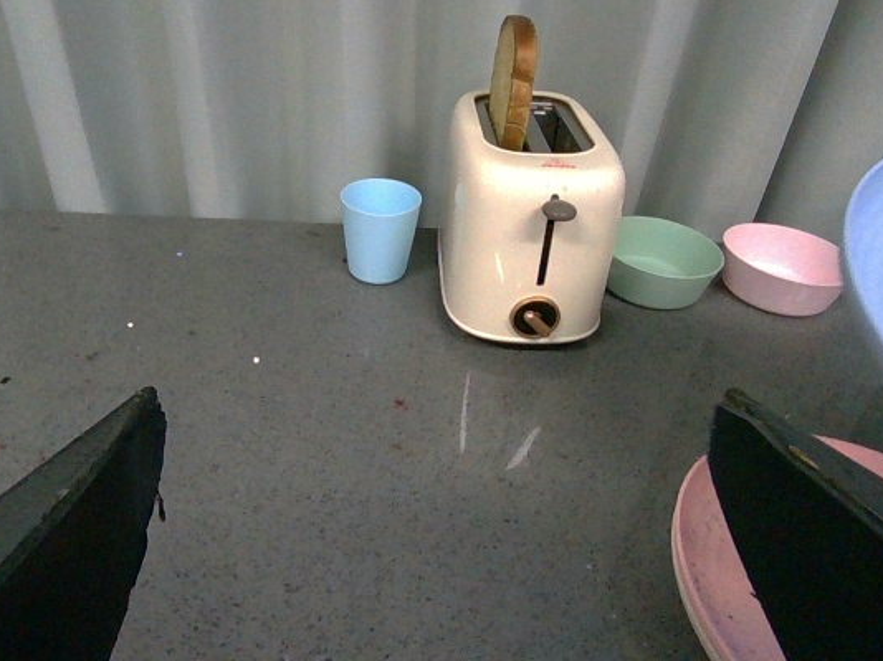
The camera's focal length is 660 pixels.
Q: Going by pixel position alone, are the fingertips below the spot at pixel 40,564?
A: No
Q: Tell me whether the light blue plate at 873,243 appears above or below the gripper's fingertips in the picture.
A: Above
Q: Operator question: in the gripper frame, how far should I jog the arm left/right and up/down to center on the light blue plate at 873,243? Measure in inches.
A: 8.5 inches to the right, 2.6 inches down
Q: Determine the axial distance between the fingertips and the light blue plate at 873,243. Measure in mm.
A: Roughly 183 millimetres
